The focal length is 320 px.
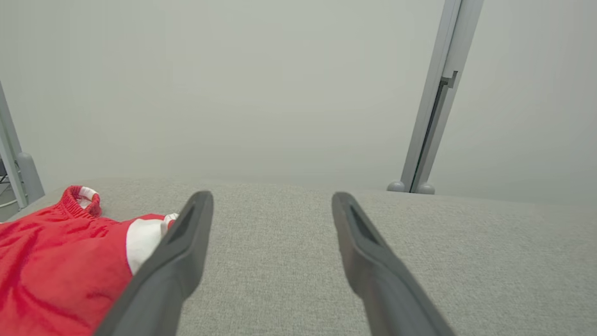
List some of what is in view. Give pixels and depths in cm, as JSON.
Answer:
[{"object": "garment", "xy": [26, 272], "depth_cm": 23.6}]

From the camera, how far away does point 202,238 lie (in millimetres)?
86

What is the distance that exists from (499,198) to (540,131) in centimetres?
17.7

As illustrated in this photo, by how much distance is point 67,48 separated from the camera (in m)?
0.666

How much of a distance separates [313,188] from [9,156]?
887 millimetres

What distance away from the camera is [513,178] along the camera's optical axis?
76.0 centimetres

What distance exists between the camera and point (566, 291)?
0.292 m

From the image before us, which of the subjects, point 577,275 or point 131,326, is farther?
point 577,275

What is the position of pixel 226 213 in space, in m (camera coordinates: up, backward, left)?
(-0.057, -0.380, 0.088)

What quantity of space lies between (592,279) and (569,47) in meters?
0.535

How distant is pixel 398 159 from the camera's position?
0.751 m

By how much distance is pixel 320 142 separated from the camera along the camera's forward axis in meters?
0.739

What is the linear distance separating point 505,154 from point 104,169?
0.987 meters

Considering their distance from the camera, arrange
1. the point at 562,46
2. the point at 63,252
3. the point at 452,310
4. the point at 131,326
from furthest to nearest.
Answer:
the point at 562,46
the point at 452,310
the point at 63,252
the point at 131,326

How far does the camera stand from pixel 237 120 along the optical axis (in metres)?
0.725

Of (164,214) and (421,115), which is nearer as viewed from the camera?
(164,214)

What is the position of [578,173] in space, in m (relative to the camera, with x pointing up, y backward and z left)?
(-0.013, -0.744, -0.658)

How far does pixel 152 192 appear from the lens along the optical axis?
0.434 meters
